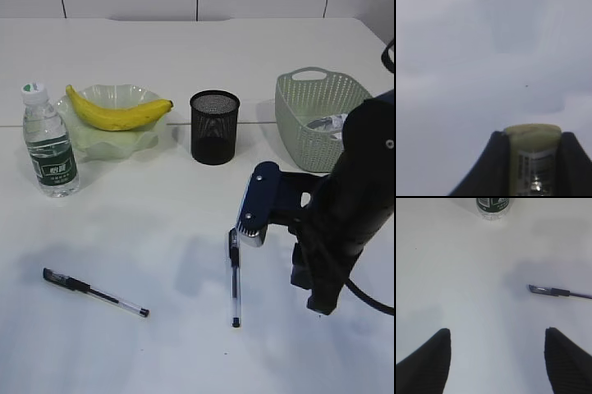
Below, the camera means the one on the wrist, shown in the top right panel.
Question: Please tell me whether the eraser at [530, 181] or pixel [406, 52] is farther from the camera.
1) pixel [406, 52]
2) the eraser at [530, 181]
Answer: 1

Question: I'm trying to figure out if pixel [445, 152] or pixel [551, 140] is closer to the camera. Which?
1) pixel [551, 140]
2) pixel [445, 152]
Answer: 1

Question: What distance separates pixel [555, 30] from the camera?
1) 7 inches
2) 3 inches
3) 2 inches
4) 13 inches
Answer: 1

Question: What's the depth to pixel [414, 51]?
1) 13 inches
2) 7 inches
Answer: 2

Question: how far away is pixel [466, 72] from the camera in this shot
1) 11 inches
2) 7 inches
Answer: 2

